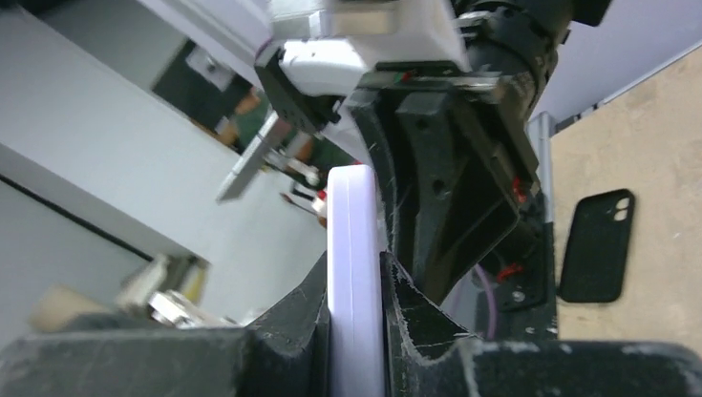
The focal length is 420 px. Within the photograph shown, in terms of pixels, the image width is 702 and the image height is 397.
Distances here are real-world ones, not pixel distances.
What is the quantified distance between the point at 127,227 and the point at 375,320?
2.878 meters

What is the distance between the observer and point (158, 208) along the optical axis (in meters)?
2.641

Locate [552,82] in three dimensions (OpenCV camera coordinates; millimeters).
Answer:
(351, -202, 712)

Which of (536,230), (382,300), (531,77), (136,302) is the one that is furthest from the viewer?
(136,302)

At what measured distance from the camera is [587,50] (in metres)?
0.652

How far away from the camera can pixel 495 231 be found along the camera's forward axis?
225mm

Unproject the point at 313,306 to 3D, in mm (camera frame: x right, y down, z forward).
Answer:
(-9, 25, 95)

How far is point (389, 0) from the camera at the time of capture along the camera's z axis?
154mm

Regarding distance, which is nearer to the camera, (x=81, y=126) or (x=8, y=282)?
(x=8, y=282)

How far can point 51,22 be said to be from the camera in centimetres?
299.4

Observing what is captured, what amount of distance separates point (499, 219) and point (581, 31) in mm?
574

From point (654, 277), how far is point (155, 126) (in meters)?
3.044

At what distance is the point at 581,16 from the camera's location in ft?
0.750

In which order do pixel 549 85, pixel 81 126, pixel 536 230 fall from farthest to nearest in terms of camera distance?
pixel 81 126, pixel 549 85, pixel 536 230

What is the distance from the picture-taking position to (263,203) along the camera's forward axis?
303.0 cm

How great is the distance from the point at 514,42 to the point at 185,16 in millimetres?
782

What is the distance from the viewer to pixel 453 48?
0.173 metres

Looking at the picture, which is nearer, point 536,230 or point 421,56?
point 421,56

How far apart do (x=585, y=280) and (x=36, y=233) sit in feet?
9.537

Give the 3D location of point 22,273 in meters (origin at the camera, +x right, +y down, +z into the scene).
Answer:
(-1.834, 0.420, 2.334)

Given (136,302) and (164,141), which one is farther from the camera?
(164,141)

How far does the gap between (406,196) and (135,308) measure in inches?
95.89

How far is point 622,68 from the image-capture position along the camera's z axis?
654 millimetres
